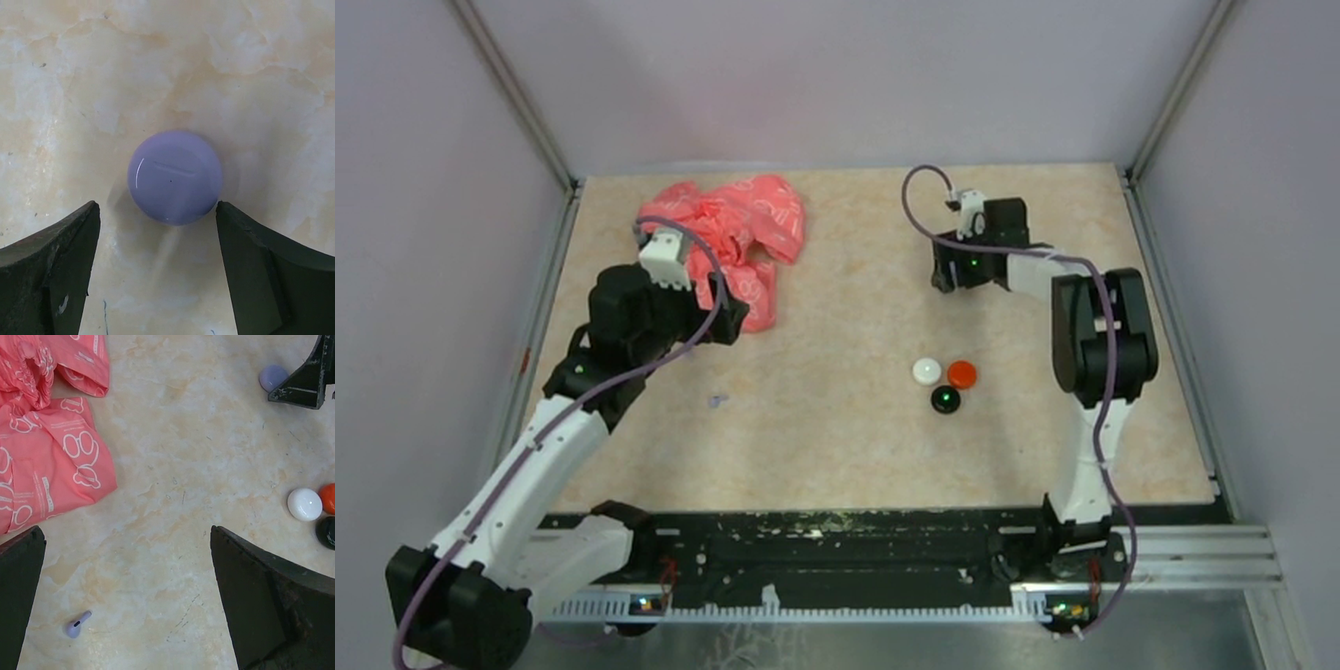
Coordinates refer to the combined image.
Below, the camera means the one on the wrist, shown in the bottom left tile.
the white disc at (303,503) breadth:
0.049 m
direct distance the white disc at (303,503)–the tabletop at (180,468):
0.182 m
nearest pick (the pale purple earbud at (77,623), the white disc at (303,503)):
The pale purple earbud
the tabletop at (180,468) camera range:
0.395 m
